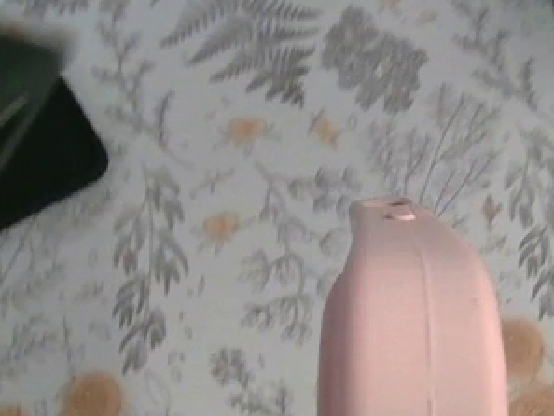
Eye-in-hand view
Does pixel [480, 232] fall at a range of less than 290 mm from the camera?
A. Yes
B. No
B
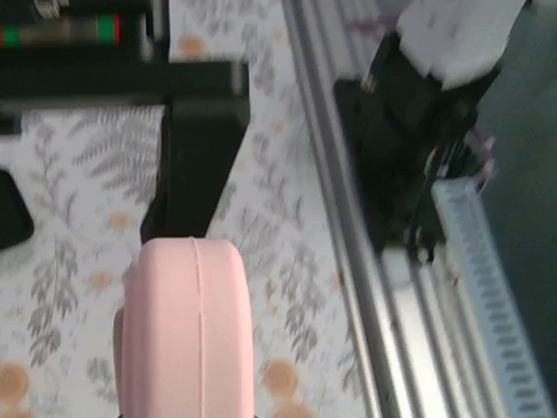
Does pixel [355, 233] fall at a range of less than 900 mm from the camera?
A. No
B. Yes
B
